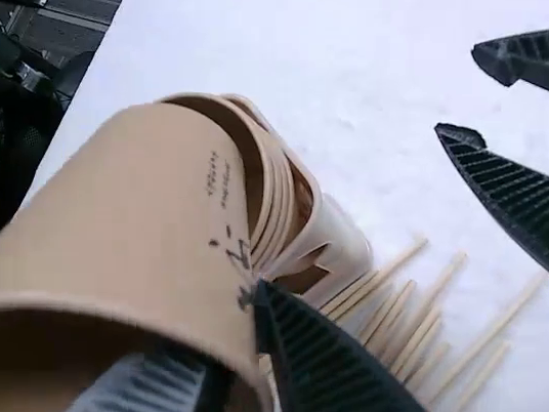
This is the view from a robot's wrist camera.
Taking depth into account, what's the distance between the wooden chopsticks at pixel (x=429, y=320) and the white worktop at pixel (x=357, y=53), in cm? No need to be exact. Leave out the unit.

20

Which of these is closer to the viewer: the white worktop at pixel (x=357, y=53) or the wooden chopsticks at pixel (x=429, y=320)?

wooden chopsticks

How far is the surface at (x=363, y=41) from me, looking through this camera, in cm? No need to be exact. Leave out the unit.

35

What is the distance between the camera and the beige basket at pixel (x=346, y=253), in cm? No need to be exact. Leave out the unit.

25

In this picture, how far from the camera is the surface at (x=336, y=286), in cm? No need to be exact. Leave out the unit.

30

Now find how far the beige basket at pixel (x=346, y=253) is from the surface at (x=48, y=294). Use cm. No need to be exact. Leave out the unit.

19

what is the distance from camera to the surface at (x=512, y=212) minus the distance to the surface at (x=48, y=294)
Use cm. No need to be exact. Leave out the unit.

4

